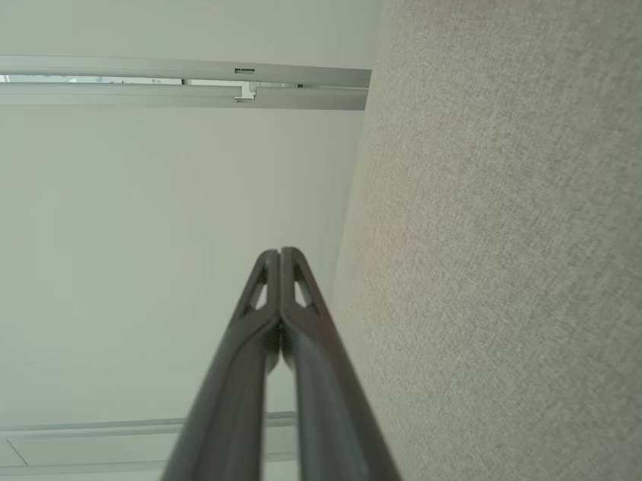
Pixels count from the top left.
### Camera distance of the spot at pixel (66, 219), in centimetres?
71.0 centimetres

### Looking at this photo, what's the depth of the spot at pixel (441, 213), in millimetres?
241 millimetres

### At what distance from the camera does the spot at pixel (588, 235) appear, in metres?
0.152 metres

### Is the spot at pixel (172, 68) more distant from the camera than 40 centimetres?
yep

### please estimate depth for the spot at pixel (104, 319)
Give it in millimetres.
865 millimetres

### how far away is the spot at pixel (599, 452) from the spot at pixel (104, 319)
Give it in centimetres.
95.8 centimetres

